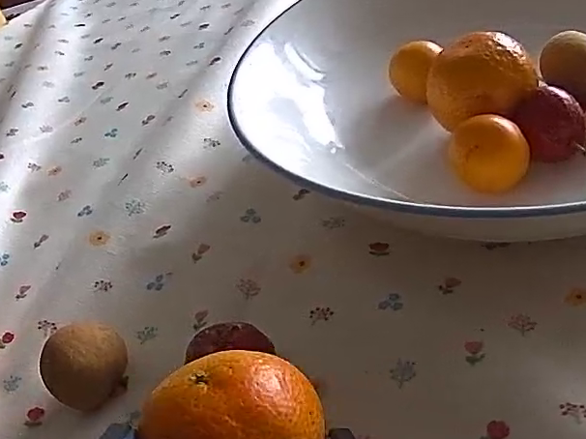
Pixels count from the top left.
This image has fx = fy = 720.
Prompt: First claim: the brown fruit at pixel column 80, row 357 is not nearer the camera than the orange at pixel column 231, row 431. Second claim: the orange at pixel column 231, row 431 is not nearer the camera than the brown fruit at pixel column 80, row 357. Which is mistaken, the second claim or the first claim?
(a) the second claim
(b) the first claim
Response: (a)

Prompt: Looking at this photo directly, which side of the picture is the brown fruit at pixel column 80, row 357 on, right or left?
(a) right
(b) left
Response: (b)

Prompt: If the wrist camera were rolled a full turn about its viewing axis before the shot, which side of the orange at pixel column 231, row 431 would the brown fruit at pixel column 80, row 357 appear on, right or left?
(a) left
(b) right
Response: (a)

